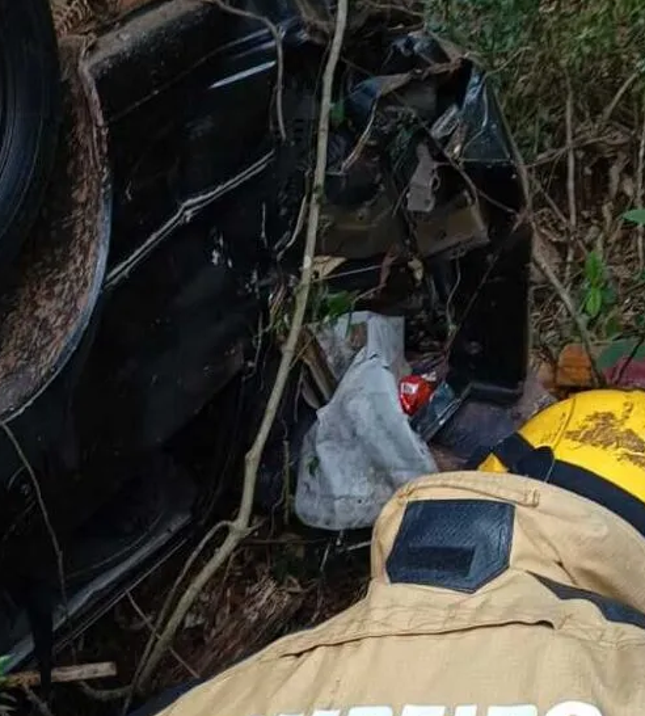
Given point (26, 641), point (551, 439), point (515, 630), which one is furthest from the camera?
point (26, 641)

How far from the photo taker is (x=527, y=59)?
4245 mm

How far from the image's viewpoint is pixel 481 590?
4.73 ft

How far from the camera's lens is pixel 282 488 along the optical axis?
302 centimetres

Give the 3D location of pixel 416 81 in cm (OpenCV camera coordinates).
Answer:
(23, -67, 291)

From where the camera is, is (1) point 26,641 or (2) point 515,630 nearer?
(2) point 515,630

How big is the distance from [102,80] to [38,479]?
0.72m

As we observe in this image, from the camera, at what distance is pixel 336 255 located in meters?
2.87

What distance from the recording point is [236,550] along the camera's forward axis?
10.3ft

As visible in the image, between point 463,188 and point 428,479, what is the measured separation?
61.4 inches

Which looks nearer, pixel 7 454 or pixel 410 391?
pixel 7 454

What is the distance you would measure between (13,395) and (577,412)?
0.98m

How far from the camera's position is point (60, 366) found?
2073 millimetres

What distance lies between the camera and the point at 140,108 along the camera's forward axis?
2176 mm

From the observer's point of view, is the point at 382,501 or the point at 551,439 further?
the point at 382,501

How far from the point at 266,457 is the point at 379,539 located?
144 centimetres

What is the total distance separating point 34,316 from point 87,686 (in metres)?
0.95

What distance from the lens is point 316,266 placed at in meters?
2.83

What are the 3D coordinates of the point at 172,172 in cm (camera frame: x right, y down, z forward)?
(-28, -35, 226)

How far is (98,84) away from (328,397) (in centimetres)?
121

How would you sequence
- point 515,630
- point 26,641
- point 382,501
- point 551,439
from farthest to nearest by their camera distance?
point 382,501 → point 26,641 → point 551,439 → point 515,630

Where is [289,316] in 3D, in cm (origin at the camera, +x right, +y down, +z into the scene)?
(-7, -9, 263)

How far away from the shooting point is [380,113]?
109 inches
